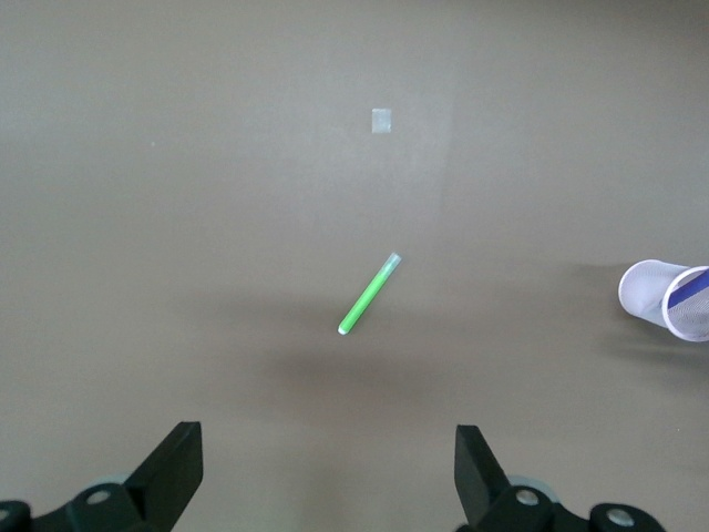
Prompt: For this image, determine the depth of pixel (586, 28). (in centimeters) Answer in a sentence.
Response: Along the camera's viewing axis, pixel (586, 28) is 54.4 cm out.

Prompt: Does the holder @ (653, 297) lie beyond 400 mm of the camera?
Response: yes

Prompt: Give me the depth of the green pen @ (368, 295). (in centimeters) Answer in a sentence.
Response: In camera coordinates, the green pen @ (368, 295) has a depth of 58.6 cm.

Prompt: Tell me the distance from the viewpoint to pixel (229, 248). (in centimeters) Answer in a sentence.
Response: Looking through the camera, pixel (229, 248) is about 59.0 cm away.

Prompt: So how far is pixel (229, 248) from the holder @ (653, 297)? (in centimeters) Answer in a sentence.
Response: A string stretched from pixel (229, 248) to the holder @ (653, 297) would measure 55.0 cm.

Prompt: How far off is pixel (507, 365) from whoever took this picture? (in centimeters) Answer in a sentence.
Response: In camera coordinates, pixel (507, 365) has a depth of 61.1 cm.

